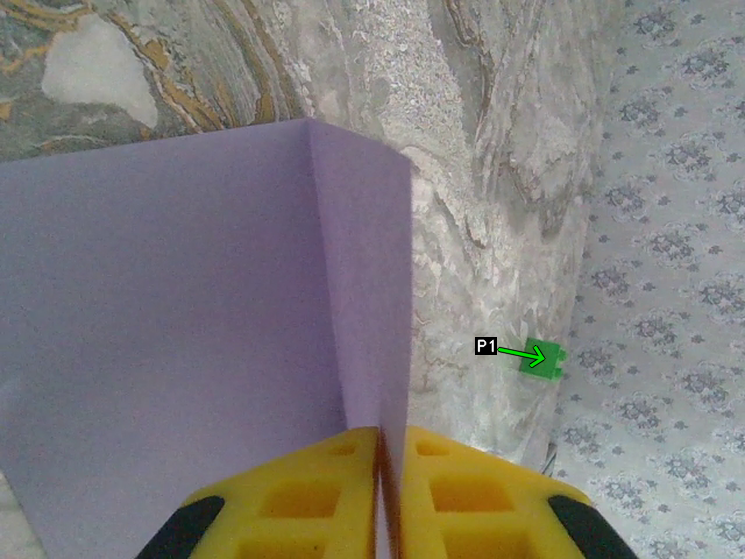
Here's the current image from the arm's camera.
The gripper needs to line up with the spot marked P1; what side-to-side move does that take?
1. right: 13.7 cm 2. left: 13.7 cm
1
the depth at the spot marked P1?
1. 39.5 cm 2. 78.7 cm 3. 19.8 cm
1
